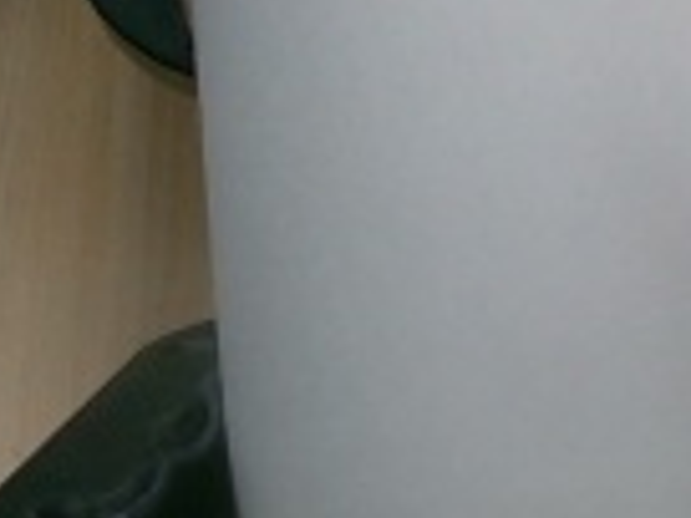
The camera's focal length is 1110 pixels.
**Question:** is pixel 78,68 nearer to camera compared to pixel 322,104
(Y/N)
**Answer:** N

**Question:** What distance is pixel 210,352 from the camera at? Reply in plain English.
**Answer:** From the lens, pixel 210,352 is about 9.0 cm away.

**Question:** In this photo, does pixel 327,22 lie less than 3 cm from the point the shot was taken from? (Y/N)
**Answer:** N

**Question:** How far is it from pixel 78,68 over to pixel 210,352? Reply in plain English.
**Answer:** Measured in 3D, the distance from pixel 78,68 to pixel 210,352 is 25.2 cm.

**Question:** How far does the camera sit from pixel 43,231? Reply in plain English.
**Answer:** The distance between the lens and pixel 43,231 is 29.3 cm.

**Question:** Could you estimate how far pixel 83,93 is from the camera? Reply in plain English.
**Answer:** Pixel 83,93 is at a depth of 32.0 cm.

**Question:** Depth to pixel 99,236, please. Reply in plain English.
**Answer:** The distance between the camera and pixel 99,236 comes out to 28.7 cm.

